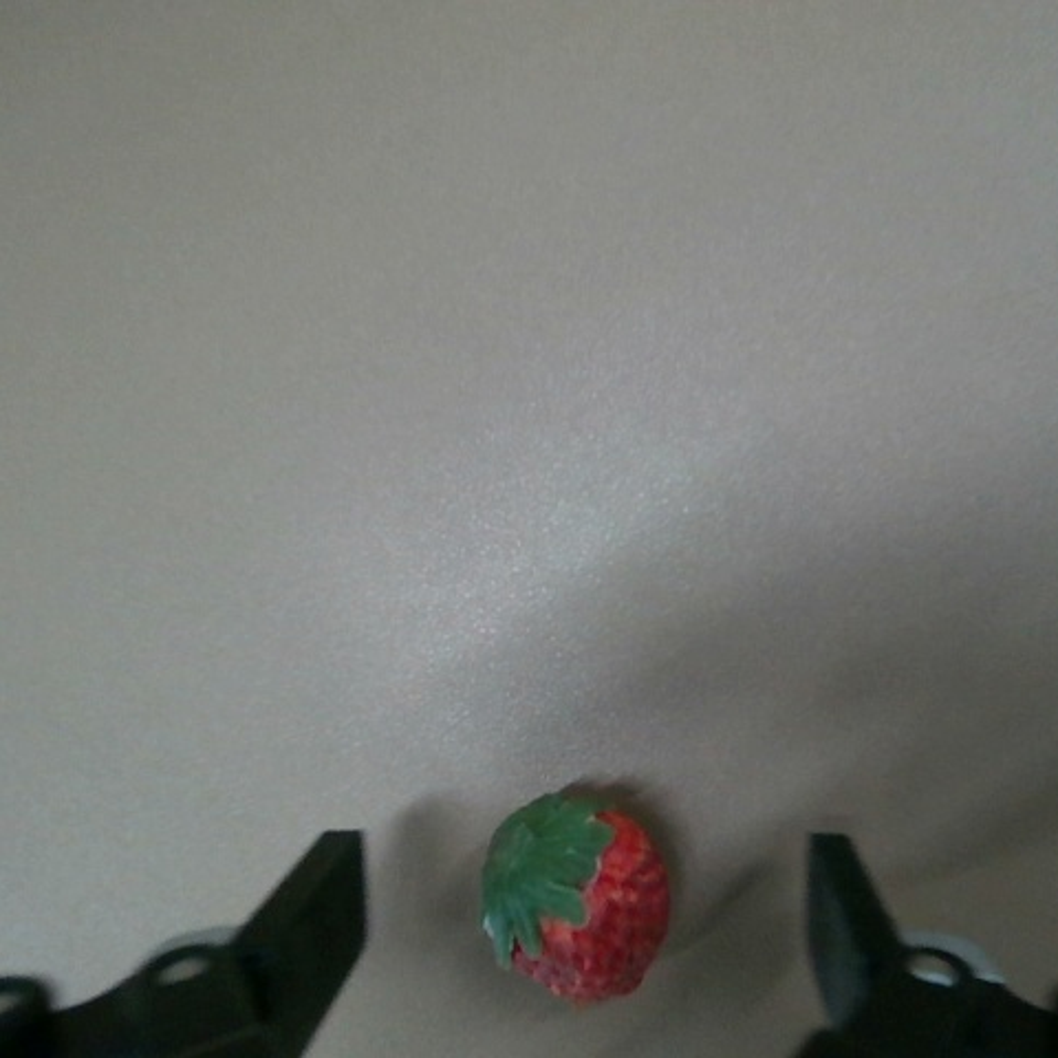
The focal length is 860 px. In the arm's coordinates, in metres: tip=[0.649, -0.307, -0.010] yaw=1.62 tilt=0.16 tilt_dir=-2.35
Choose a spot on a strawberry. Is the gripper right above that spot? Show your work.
Strawberry: pixel (576, 902)
Spot straight below the gripper: (585, 861)
Error right in the picture ≈ 0.002 m
Error up in the picture ≈ 0.000 m
Picture right, in the arm's axes = (cos(yaw), sin(yaw)) = (cos(1.62), sin(1.62)) = (-0.049, 0.999)
Picture up, in the arm's axes = (-sin(yaw), cos(yaw)) = (-0.999, -0.049)
Move = error right × picture right + error up × picture up = 0.002 × (-0.049, 0.999) + 0.000 × (-0.999, -0.049) = (0.000, 0.002) m
Goal = tip + move = (0.649, -0.307) + (0.000, 0.002) = (0.649, -0.305) m
Length of the move = √(0.000² + 0.002²) = 0.002 m
Lined up (within 0.02 m)? 0.002 < 0.02, so yes
